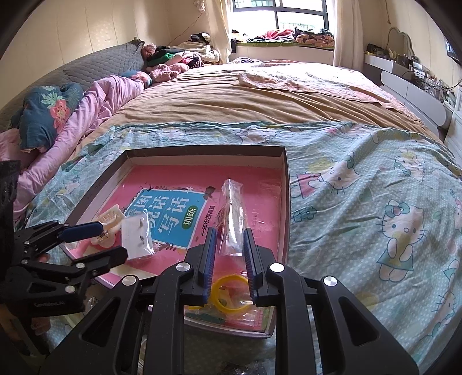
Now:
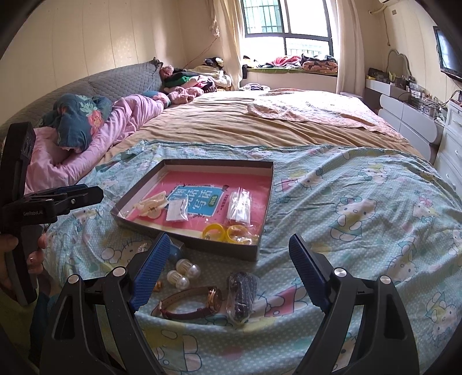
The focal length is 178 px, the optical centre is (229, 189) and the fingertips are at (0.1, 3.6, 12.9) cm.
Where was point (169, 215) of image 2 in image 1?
[124, 245]
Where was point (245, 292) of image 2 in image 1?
out of view
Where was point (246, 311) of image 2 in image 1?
out of view
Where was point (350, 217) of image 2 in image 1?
[401, 242]
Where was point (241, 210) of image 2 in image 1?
[235, 235]
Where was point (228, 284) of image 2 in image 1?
out of view
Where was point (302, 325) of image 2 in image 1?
out of view
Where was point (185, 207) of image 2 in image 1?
[148, 232]
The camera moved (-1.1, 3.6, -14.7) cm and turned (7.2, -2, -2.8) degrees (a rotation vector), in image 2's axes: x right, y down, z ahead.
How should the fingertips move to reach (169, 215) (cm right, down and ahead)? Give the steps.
Match in image 1: (124, 245)
Lens distortion: too large to triangulate
Estimated depth ≈ 32.1 cm
Right of the camera ≈ -11.3 cm
Down from the camera ≈ 4.8 cm
Offset = (right, down, depth) − fingertips = (-11.3, 4.8, 32.1) − (0.1, 3.6, 12.9) = (-11.4, 1.2, 19.2) cm
Between the fingers? no
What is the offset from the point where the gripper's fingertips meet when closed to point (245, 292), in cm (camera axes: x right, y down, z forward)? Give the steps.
Match in image 1: out of view, so can't triangulate
Estimated depth ≈ 18.0 cm
Right of the camera ≈ 1.9 cm
Down from the camera ≈ 11.9 cm
Offset = (right, down, depth) − fingertips = (1.9, 11.9, 18.0) − (0.1, 3.6, 12.9) = (1.8, 8.3, 5.1) cm
Between the fingers? no
